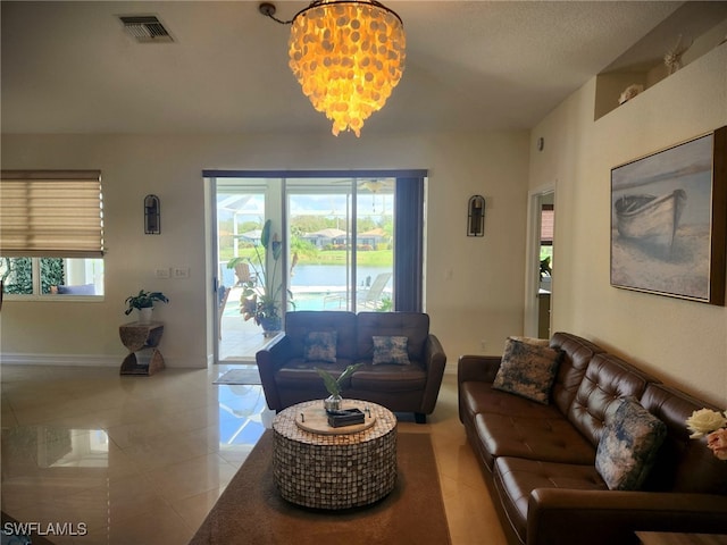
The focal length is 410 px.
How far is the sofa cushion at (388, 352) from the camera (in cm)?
376.6
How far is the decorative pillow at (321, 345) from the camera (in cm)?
384.6
